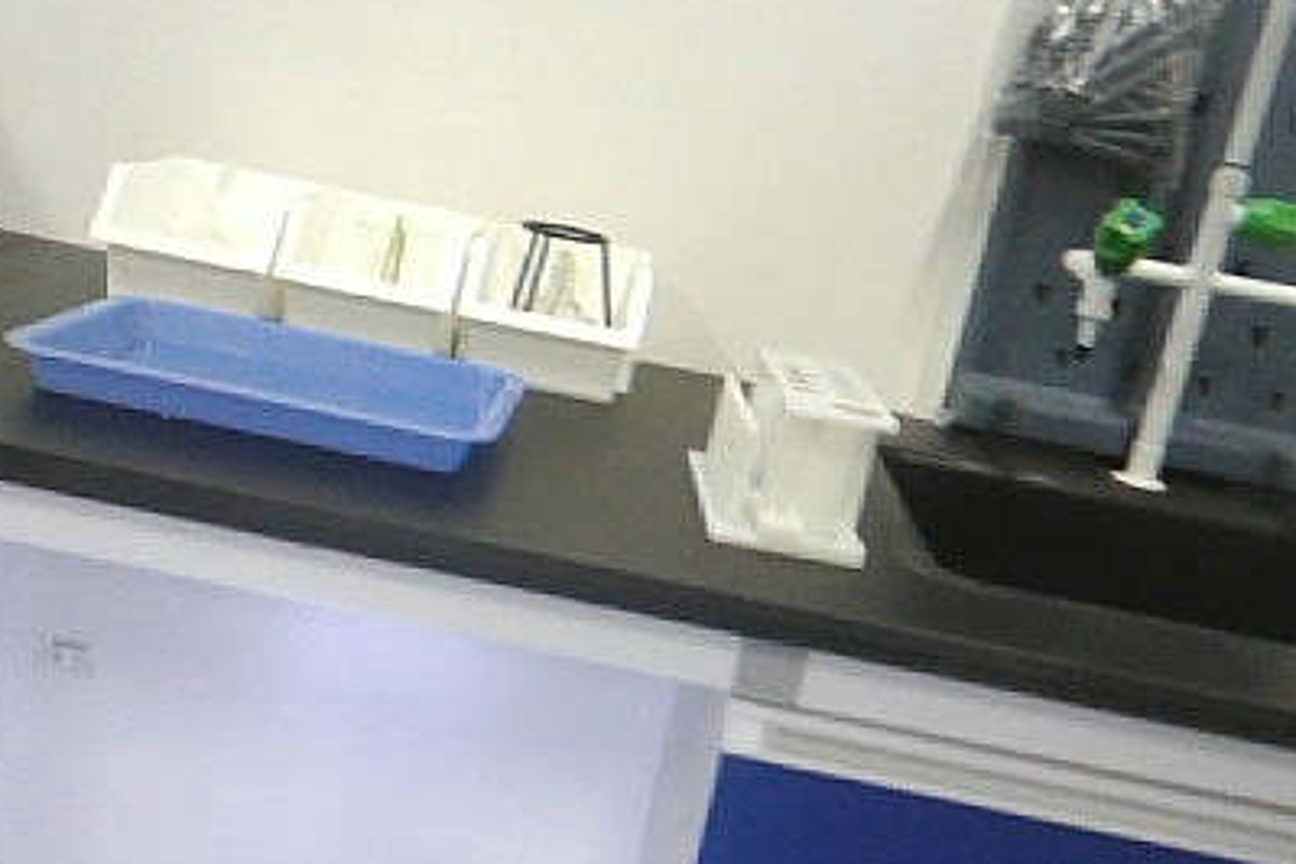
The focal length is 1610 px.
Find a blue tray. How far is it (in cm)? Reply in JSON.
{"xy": [323, 375], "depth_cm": 123.9}
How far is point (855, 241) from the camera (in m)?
1.560
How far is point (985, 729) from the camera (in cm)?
93.5
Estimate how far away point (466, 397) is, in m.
1.235
